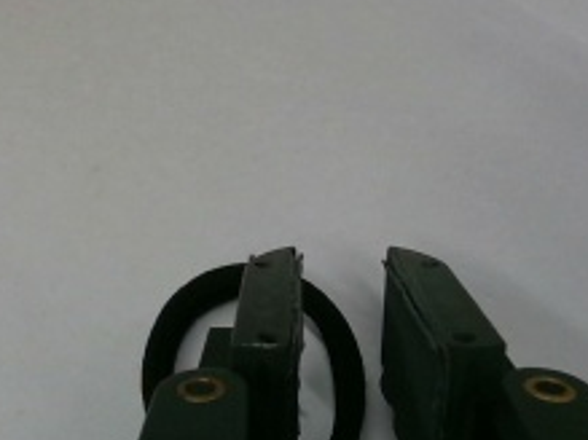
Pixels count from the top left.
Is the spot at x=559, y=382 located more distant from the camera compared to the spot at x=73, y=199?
no
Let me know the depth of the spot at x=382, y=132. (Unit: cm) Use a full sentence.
The spot at x=382, y=132 appears at a camera distance of 14.1 cm.
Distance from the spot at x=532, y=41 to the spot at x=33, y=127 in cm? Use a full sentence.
The actual distance between the spot at x=33, y=127 and the spot at x=532, y=41 is close to 13.2 cm.
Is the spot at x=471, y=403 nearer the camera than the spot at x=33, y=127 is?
yes
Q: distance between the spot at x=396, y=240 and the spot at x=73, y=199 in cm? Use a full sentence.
Taking depth into account, the spot at x=396, y=240 and the spot at x=73, y=199 are 7.9 cm apart.
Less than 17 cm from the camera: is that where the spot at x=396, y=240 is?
yes
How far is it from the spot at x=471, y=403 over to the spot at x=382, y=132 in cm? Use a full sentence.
distance from the spot at x=471, y=403 to the spot at x=382, y=132 is roughly 8.3 cm
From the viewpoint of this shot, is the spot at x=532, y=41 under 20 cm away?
yes
